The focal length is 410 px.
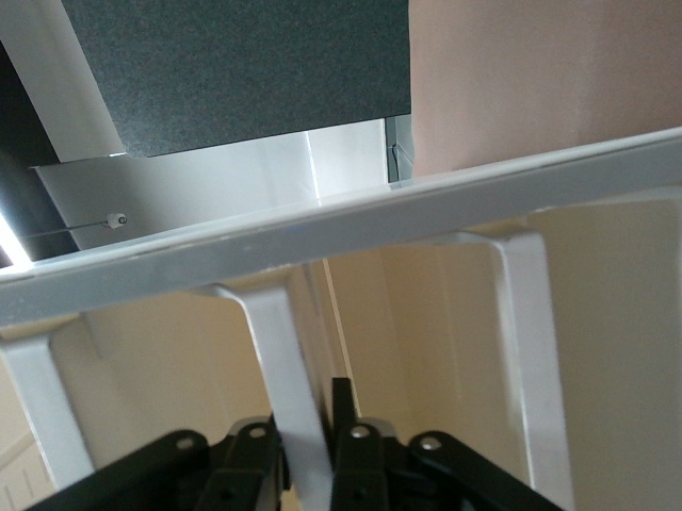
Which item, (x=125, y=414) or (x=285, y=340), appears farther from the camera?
(x=125, y=414)

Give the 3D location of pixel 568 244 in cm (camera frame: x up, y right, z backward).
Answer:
(0.8, 10.8, -19.8)

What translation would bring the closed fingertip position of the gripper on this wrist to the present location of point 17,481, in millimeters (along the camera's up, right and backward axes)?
(-28, -122, -3)

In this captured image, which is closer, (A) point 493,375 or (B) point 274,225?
(B) point 274,225

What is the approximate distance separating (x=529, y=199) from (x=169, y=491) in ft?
0.38

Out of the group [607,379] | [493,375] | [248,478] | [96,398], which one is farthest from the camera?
[607,379]

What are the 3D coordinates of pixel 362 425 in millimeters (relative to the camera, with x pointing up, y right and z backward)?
(-49, 5, -122)

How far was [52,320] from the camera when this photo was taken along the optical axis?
110 mm

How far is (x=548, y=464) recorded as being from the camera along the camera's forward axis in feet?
0.41

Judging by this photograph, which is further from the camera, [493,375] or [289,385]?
[493,375]

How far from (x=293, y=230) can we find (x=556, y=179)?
65mm

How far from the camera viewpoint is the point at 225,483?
0.297 ft

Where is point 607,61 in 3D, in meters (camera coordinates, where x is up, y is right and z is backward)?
(0.094, 0.124, -0.193)

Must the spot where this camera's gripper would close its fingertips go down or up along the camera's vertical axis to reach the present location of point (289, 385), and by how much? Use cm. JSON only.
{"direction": "up", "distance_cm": 2.8}

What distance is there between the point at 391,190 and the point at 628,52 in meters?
0.16

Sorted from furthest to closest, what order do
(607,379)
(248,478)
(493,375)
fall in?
(607,379) → (493,375) → (248,478)

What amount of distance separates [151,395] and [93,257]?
2.50 inches

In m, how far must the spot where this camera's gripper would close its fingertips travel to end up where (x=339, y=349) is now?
0.11

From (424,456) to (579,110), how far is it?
0.20 metres

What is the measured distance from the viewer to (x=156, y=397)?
0.14m

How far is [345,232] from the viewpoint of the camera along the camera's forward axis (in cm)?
9.9

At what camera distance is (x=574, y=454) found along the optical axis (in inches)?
9.57

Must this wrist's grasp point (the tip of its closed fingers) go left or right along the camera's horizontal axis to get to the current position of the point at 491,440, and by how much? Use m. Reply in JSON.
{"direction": "right", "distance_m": 0.073}

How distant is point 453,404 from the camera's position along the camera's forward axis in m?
0.27

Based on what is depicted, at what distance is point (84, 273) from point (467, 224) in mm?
93

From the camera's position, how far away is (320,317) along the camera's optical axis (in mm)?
158

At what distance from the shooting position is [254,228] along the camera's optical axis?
0.319 ft
